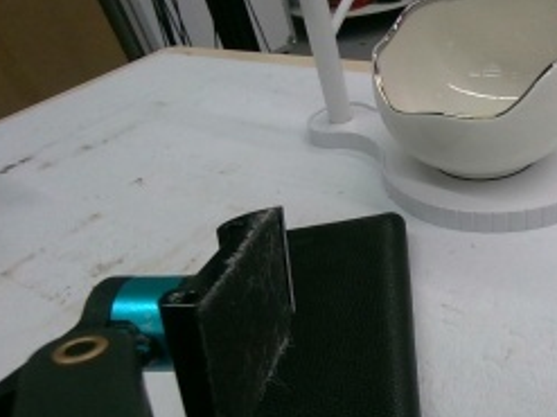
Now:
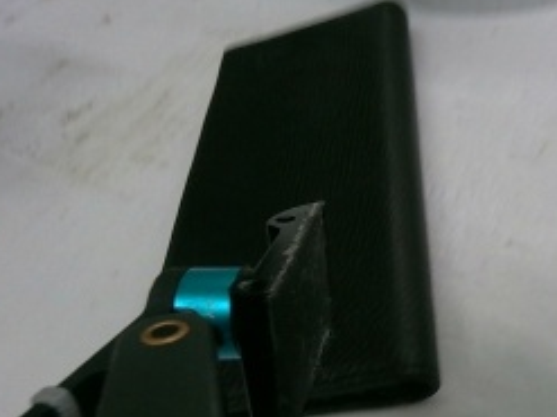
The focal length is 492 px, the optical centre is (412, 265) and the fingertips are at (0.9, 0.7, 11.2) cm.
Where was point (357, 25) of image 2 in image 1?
[365, 227]
